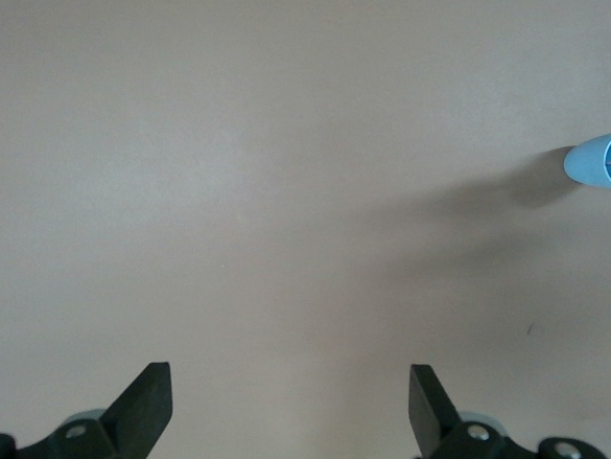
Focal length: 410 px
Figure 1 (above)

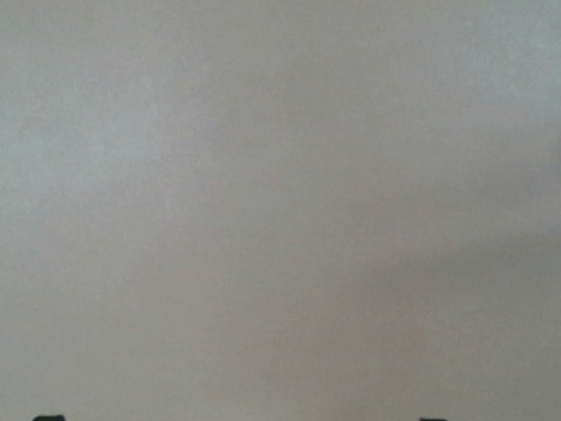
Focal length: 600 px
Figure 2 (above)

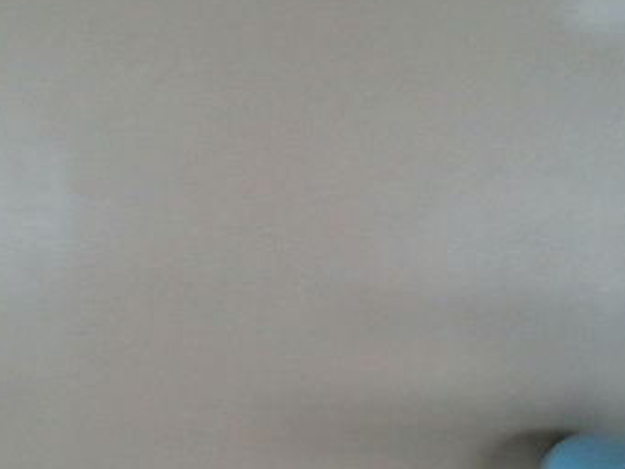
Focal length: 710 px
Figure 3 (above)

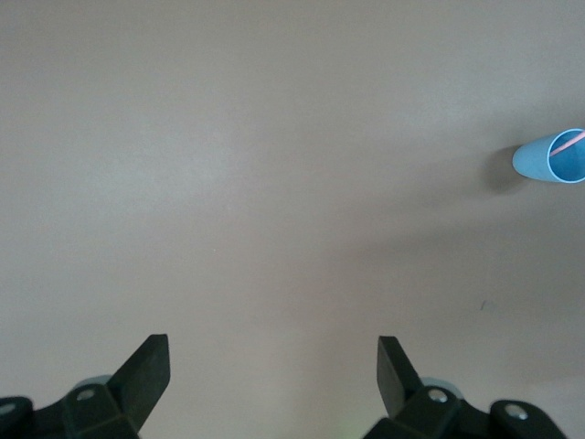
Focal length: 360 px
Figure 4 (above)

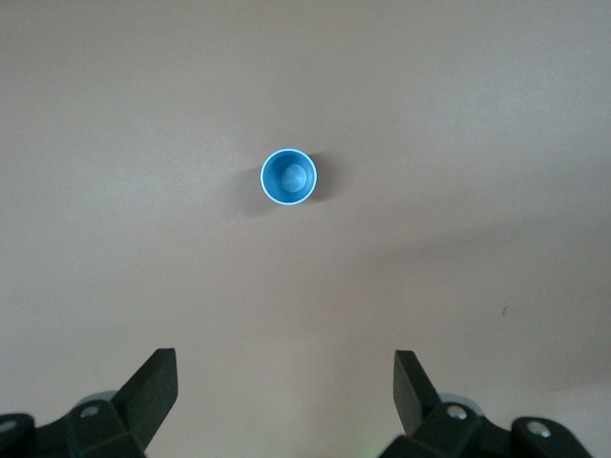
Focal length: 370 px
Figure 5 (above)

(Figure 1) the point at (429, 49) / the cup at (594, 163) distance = 27.6 centimetres
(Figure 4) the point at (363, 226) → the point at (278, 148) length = 20.1 centimetres
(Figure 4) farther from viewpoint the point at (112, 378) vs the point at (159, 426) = the point at (159, 426)
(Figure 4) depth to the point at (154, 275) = 63.5 centimetres
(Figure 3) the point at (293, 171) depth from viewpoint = 51.0 centimetres
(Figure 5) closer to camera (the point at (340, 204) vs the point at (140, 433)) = the point at (140, 433)
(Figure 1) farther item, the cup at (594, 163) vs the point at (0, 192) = the point at (0, 192)
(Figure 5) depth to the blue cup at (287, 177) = 60.9 centimetres
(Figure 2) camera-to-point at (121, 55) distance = 60.6 centimetres
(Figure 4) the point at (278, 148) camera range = 60.8 centimetres
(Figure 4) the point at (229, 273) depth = 63.4 centimetres
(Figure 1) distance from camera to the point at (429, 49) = 59.0 centimetres
